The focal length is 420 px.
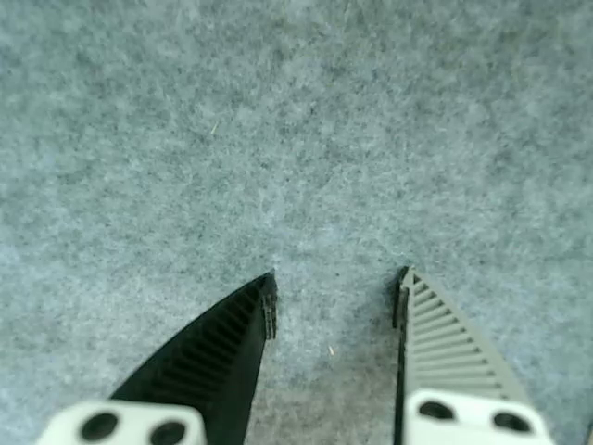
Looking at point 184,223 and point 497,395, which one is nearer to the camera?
point 497,395

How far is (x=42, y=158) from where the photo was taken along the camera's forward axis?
0.146 metres

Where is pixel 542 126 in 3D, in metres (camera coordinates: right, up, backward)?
(0.083, 0.031, -0.140)

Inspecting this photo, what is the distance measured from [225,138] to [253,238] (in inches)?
1.45

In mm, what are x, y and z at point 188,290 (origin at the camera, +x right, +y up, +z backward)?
(-39, -27, -157)

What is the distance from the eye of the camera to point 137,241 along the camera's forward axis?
153 mm

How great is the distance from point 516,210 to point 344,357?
83mm

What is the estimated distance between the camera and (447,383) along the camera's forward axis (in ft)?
0.266

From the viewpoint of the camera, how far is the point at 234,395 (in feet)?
0.324

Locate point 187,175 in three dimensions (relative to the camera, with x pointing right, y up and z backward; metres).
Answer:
(-0.037, 0.015, -0.147)

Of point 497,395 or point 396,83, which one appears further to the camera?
point 396,83

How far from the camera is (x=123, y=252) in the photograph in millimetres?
154

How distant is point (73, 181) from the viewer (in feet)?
0.484

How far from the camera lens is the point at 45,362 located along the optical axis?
0.539ft

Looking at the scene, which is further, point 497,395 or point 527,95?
point 527,95

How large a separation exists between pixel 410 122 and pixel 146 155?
91mm

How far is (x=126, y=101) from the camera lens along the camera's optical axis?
0.141 m

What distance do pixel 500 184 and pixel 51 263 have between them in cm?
16.3

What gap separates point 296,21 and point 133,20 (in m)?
0.052

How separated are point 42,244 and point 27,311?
0.093ft

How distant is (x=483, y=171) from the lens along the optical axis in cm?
14.4
